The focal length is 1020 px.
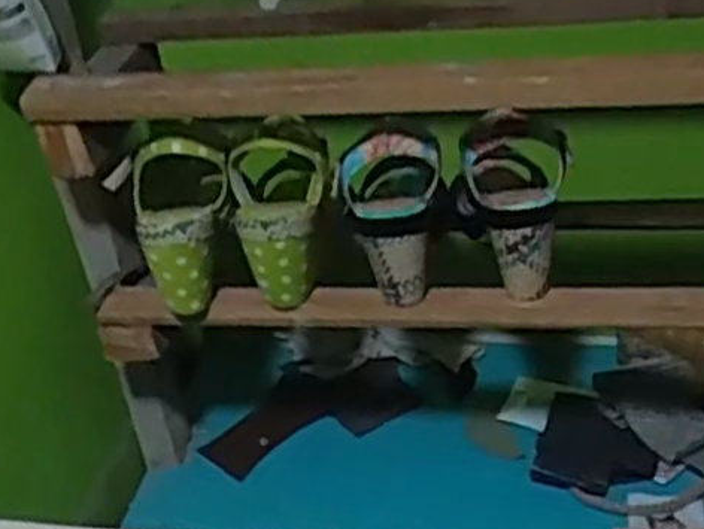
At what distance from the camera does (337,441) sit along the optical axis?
3.512 ft

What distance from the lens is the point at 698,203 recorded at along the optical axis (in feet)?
3.178

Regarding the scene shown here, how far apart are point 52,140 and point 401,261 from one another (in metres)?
0.289

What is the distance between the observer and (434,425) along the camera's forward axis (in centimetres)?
106.5

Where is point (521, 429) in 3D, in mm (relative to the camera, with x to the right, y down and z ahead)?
(178, 174, 1058)

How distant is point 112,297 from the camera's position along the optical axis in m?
0.895

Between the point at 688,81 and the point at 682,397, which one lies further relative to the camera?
the point at 682,397

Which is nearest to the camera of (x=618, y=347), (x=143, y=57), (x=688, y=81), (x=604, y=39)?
(x=688, y=81)

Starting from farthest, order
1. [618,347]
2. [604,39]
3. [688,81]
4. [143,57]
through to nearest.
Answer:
[618,347], [143,57], [604,39], [688,81]

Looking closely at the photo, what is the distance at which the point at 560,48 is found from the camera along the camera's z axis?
910mm

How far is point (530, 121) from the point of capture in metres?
0.791

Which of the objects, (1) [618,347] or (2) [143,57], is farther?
(1) [618,347]

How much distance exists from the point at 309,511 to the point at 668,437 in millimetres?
369

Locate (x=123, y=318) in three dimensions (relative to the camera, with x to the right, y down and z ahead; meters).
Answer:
(-0.200, 0.047, 0.904)

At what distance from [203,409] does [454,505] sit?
12.31 inches

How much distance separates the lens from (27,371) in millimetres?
916

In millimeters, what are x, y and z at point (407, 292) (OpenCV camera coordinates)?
(46, 23, 828)

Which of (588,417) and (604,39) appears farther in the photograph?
(588,417)

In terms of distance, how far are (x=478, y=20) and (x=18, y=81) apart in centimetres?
38.3

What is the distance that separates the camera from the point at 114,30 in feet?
3.165

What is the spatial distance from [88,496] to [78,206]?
0.975 feet

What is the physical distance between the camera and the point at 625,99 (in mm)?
735

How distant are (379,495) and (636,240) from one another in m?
0.362
